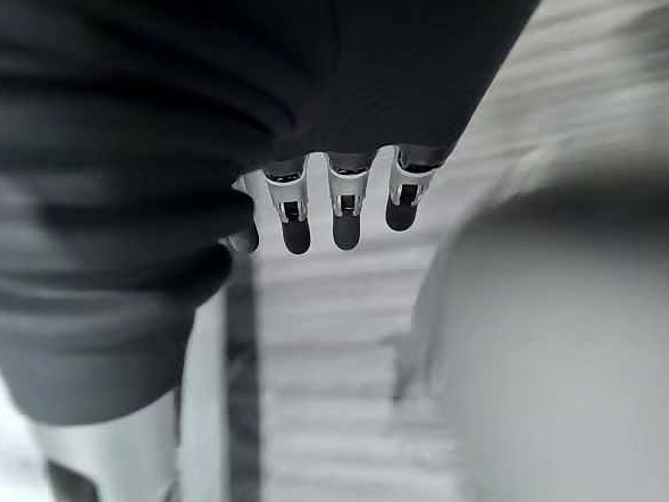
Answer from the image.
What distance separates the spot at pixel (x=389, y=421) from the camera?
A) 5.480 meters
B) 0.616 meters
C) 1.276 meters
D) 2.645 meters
B
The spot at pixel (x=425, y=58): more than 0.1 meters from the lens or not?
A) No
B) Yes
A
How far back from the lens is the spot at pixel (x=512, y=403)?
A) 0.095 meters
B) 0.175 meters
B
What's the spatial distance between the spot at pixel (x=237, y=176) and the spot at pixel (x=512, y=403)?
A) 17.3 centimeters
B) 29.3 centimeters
A
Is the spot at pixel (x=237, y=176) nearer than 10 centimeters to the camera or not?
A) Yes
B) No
A
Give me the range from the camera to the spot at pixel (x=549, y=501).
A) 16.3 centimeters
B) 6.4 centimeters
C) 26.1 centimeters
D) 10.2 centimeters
A
